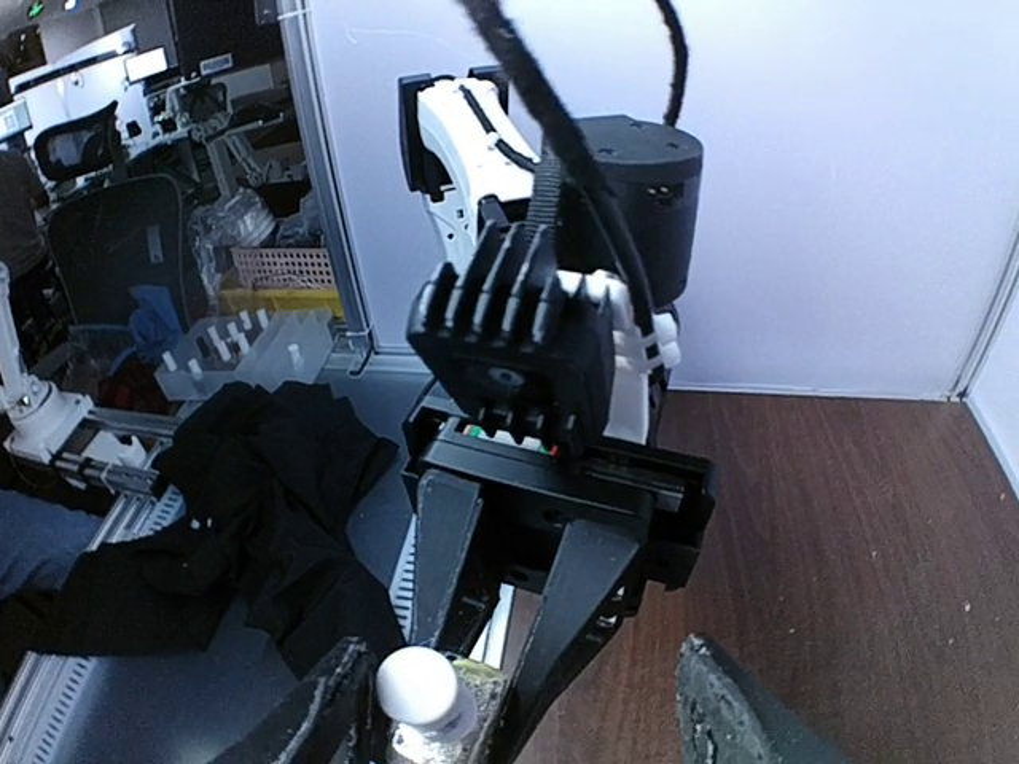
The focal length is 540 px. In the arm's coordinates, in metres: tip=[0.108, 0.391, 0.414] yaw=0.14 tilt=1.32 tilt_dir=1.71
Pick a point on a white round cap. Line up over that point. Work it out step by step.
White round cap: at (419, 685)
Where the gripper would land: (530, 717)
Gap right in the image ≈ -0.019 m
Gap up in the image ≈ -0.005 m (measured parallel to the ground, though from here the point appears above the landing spot)
Image right, in the arm's axes = (cos(yaw), sin(yaw)) = (cos(0.14), sin(0.14)) = (0.990, 0.140)
Image up, in the arm's axes = (-sin(yaw), cos(yaw)) = (-0.140, 0.990)
Move = gap right · image right + gap up · image up = -0.019 · (0.990, 0.140) + (-0.005) · (-0.140, 0.990) = (-0.018, -0.008) m
New position = tip + move = (0.108, 0.391) + (-0.018, -0.008) = (0.090, 0.383) m
Length of the move = √((-0.018)² + (-0.008)²) = 0.01970 m
Lined up before the move (within 0.02 m)? 0.01970 < 0.02, so yes
